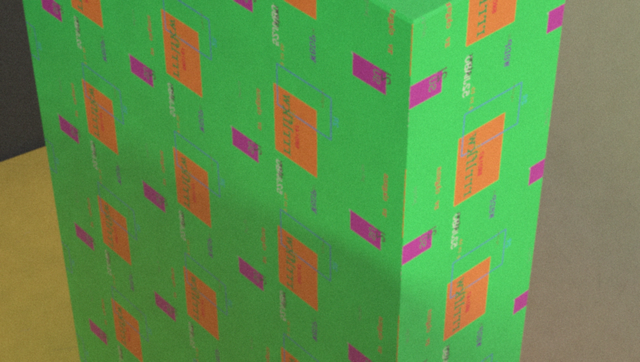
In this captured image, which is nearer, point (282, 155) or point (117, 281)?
point (282, 155)

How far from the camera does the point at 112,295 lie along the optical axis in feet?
1.753

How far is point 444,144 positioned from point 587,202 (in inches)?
15.35

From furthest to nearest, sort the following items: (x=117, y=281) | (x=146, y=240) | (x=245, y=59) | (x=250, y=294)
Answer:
(x=117, y=281)
(x=146, y=240)
(x=250, y=294)
(x=245, y=59)

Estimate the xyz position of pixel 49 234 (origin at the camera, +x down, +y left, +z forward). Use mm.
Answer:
(27, 136, 697)

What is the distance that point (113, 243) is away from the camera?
512 millimetres

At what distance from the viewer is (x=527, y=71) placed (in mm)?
366

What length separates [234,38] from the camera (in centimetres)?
38.5

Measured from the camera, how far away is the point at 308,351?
1.414 ft

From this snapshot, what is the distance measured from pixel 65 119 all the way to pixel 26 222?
0.221 meters

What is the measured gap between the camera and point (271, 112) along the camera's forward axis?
38.7 cm

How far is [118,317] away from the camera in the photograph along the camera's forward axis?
539mm

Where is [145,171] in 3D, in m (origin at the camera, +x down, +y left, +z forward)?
(-0.003, 0.059, 0.465)

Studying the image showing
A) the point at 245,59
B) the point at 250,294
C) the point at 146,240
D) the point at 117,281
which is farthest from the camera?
the point at 117,281

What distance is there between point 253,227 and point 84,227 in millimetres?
124

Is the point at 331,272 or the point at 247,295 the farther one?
the point at 247,295

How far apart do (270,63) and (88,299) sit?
0.694 feet

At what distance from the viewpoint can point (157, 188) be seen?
1.519 ft

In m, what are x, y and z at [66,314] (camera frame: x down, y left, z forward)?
(0.063, 0.120, 0.653)

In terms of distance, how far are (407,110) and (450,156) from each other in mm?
28

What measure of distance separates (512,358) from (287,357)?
0.236 ft

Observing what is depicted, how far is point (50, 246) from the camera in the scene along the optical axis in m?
0.690
